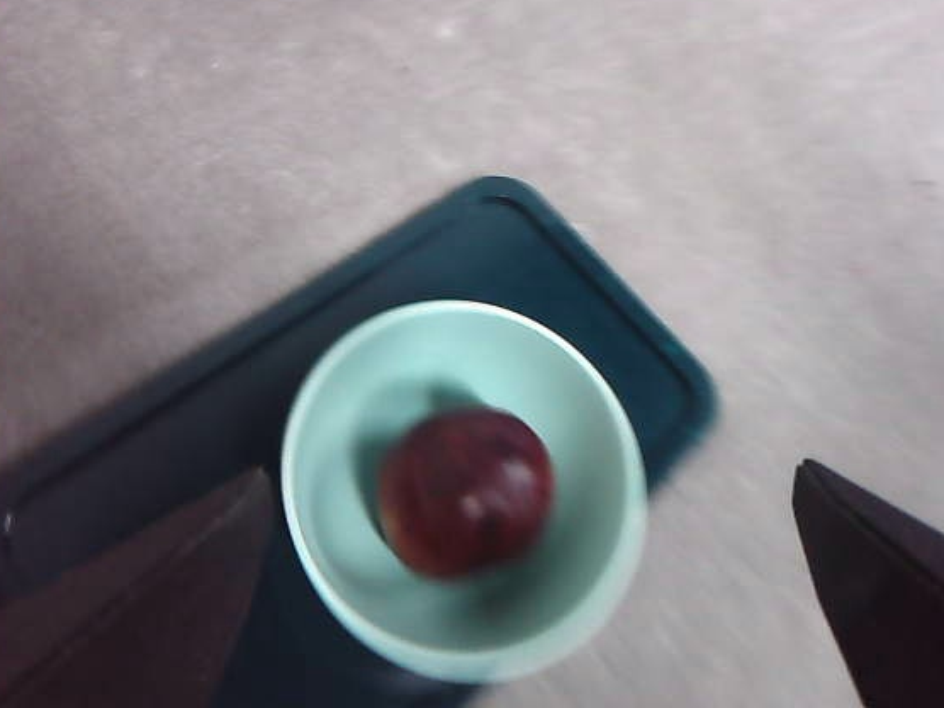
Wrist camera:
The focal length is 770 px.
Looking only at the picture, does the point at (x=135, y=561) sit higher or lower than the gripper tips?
In the picture, the point at (x=135, y=561) appears lower than the gripper tips.

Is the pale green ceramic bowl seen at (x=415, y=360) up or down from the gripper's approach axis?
Shift down.

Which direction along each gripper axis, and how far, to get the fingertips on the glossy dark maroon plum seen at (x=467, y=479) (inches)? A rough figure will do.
It's 1in to the left, 3in down and 5in forward in the gripper's frame.

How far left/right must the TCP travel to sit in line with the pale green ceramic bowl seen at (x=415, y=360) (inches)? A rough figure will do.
Close to 2in to the left.

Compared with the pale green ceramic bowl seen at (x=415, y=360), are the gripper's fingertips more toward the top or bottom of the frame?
The gripper's fingertips are nearer the bottom of the frame than the pale green ceramic bowl seen at (x=415, y=360).

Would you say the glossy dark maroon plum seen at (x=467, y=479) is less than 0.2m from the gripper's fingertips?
yes

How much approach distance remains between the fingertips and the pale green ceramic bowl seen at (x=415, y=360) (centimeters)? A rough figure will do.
Still 17cm.

